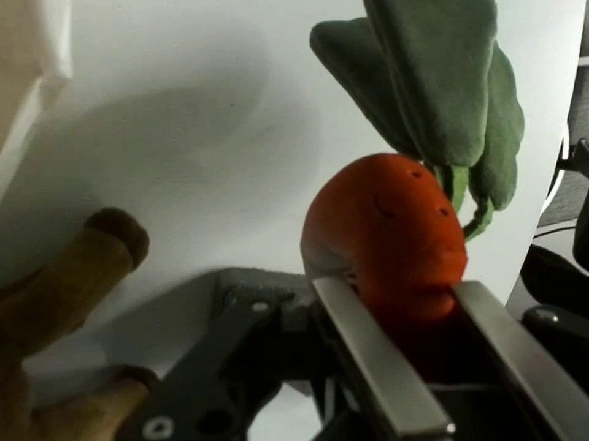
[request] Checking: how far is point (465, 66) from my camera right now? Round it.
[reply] 6 in
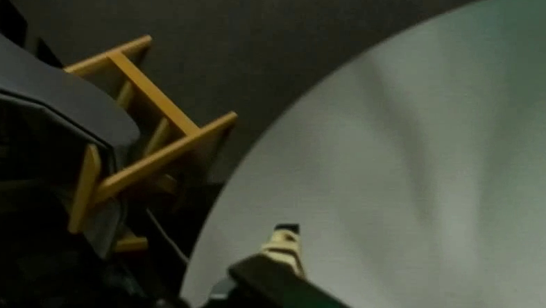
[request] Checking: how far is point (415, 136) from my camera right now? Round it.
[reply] 14 in
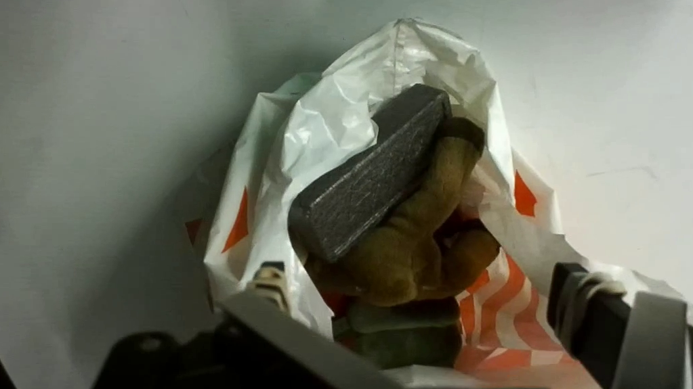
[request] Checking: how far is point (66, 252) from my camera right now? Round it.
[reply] 22 in
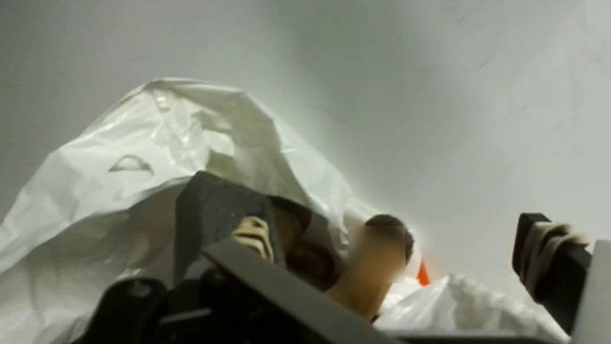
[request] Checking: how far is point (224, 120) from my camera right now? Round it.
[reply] 11 in
